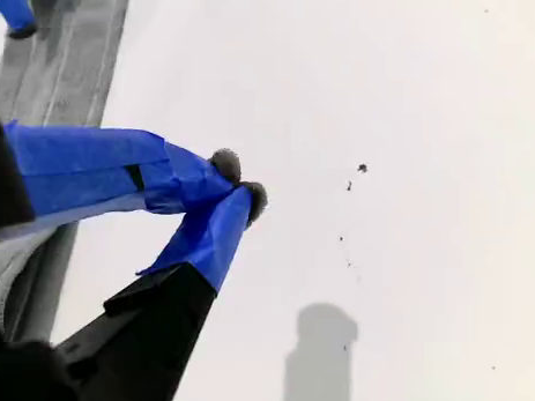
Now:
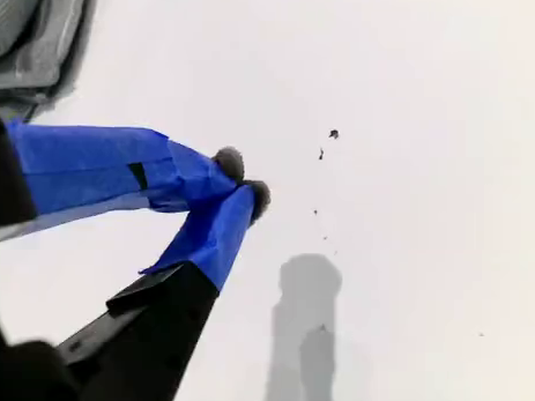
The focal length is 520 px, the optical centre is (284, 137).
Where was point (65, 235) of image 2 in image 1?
[94, 235]
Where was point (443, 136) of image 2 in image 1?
[465, 181]
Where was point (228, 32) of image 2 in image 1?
[265, 60]
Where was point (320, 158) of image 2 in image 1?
[348, 190]
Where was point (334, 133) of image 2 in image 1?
[362, 167]
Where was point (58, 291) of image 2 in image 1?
[85, 288]
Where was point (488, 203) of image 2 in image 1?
[503, 247]
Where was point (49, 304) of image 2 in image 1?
[75, 299]
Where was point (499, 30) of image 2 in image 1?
[524, 89]
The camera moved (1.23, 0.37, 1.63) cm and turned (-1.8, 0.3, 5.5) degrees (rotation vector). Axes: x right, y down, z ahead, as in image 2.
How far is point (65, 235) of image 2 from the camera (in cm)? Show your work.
Match in image 1: (94, 235)
Lens distortion: small
Without the rotation = (94, 235) rotated by (1.8, -0.3, -5.5) degrees = (102, 236)
Parallax in x = 102 - 65 = 37 px
Pixels from centre = 102 - 284 = -182 px
Depth = (focal length · move right - pixels from centre · move ahead) / parallax = (520 · 1.23 - (-182) · 1.63) / 37 = (639.6 - (-296.66)) / 37 = 936.26 / 37 = 25.3 cm
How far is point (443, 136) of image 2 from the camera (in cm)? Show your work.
Match in image 1: (465, 181)
Lens distortion: small
Without the rotation = (465, 181) rotated by (1.8, -0.3, -5.5) degrees = (464, 147)
Parallax in x = 464 - 443 = 21 px
Pixels from centre = 464 - 284 = 180 px
Depth = (focal length · move right - pixels from centre · move ahead) / parallax = (520 · 1.23 - 180 · 1.63) / 21 = (639.6 - 293.4) / 21 = 346.2 / 21 = 16.5 cm
